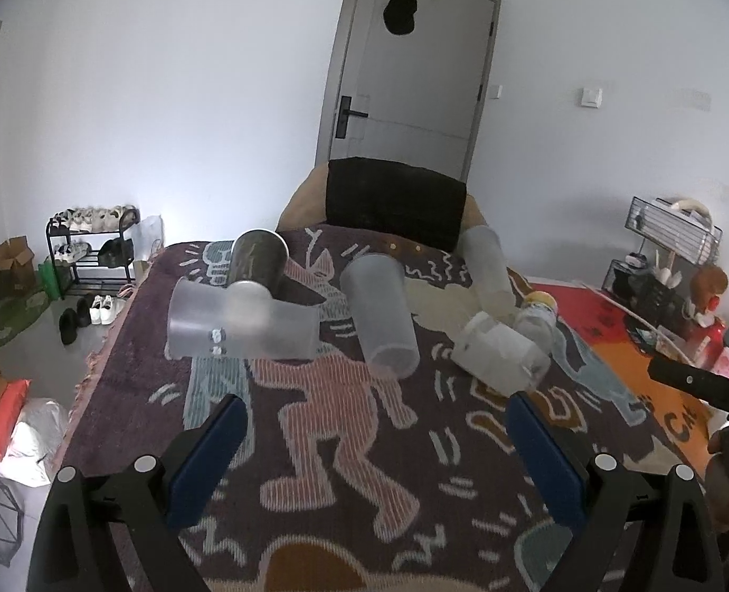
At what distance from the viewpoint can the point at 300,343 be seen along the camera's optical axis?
331 mm

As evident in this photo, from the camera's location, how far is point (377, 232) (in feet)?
1.93

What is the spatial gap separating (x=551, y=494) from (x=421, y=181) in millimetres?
707

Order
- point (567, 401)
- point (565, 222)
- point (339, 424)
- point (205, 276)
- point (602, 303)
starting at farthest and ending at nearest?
point (565, 222), point (602, 303), point (205, 276), point (567, 401), point (339, 424)

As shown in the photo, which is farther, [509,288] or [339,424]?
[509,288]

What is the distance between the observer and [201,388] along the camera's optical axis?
0.28 m

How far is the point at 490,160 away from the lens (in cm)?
156.3

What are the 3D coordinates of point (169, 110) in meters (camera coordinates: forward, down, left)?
(1.285, -0.988, 1.038)

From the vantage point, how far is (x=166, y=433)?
0.748 feet

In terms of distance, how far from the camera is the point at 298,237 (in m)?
0.55

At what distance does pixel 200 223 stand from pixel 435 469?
1818mm

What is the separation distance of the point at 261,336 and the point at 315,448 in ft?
0.41

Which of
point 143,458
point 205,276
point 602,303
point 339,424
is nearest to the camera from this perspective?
point 143,458

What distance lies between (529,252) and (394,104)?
103.7 cm

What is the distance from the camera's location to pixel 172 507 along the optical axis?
2.21 inches

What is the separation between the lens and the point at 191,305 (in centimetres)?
28.1

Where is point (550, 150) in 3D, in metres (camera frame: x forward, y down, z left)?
(1.111, -0.626, -0.781)

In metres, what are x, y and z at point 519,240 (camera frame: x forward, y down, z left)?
(1.355, -0.257, -0.705)

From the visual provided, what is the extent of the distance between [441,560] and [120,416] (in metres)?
0.30

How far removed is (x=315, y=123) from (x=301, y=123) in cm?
7.2

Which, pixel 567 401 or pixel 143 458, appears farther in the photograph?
pixel 567 401

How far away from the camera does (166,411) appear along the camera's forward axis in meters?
0.25
